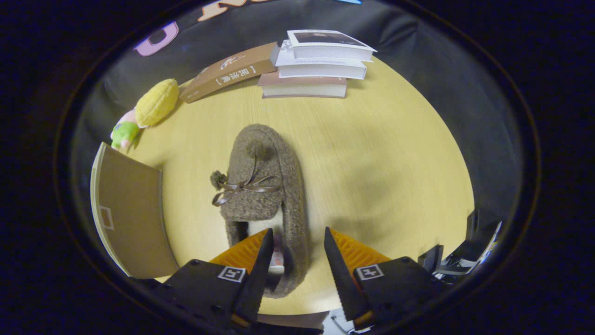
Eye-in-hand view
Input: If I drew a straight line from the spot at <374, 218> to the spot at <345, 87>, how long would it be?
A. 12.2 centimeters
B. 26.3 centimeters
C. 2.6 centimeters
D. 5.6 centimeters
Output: B. 26.3 centimeters
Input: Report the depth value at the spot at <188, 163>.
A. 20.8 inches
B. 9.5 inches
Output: B. 9.5 inches
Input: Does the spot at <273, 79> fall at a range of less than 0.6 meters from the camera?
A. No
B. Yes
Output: B. Yes
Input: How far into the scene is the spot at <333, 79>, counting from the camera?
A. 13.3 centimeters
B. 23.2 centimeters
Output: B. 23.2 centimeters
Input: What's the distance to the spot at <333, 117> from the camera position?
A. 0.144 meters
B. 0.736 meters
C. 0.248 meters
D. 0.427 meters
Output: C. 0.248 meters
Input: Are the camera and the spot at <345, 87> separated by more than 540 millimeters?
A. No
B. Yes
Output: A. No
